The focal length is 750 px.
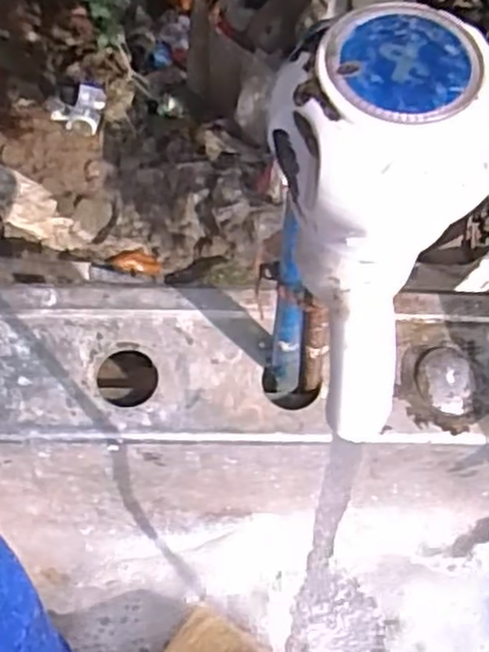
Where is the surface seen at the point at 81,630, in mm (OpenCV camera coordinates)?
(-115, 216, 516)

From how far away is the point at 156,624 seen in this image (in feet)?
1.710

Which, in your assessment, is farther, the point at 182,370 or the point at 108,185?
the point at 108,185

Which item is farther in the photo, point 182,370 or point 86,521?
point 86,521

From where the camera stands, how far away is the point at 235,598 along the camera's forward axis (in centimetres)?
53.2

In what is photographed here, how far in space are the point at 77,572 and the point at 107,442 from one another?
0.137m

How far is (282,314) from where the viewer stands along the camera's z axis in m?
0.393

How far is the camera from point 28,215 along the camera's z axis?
1559 millimetres

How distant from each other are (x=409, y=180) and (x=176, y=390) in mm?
327

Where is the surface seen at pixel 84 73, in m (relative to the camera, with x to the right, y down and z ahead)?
(-0.377, -0.584, 1.829)

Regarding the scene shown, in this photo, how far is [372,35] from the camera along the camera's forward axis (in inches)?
6.08

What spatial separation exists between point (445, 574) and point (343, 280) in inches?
16.38

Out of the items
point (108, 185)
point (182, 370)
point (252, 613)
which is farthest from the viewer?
point (108, 185)

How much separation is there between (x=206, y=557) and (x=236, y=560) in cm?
2.2

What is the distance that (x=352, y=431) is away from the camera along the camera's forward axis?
0.208 m

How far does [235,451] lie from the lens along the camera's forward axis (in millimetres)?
469

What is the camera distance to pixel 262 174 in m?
1.857

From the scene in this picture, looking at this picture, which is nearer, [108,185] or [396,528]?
[396,528]

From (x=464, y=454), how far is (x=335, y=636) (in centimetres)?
17.1

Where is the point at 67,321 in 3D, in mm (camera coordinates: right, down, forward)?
(-111, -1, 475)

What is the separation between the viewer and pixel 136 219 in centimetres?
170.1

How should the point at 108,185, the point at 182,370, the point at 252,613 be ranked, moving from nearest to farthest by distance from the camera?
the point at 182,370 → the point at 252,613 → the point at 108,185
